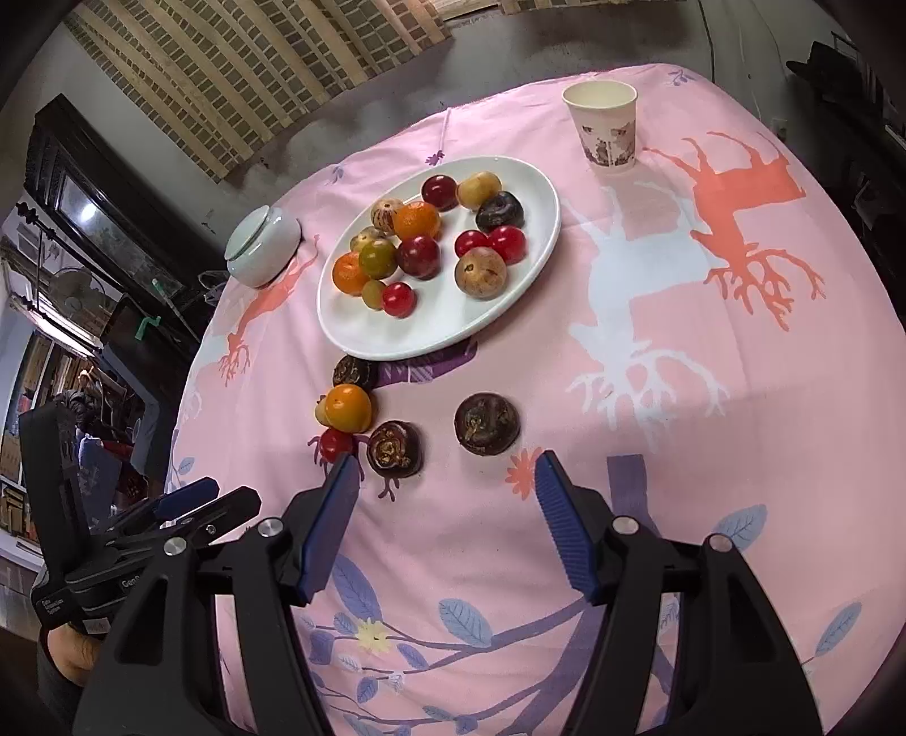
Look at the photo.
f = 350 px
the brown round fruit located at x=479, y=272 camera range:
25.5 cm
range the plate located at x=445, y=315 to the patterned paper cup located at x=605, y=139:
22.8 cm
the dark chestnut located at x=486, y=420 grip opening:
4.5 cm
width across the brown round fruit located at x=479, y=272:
4.1 cm
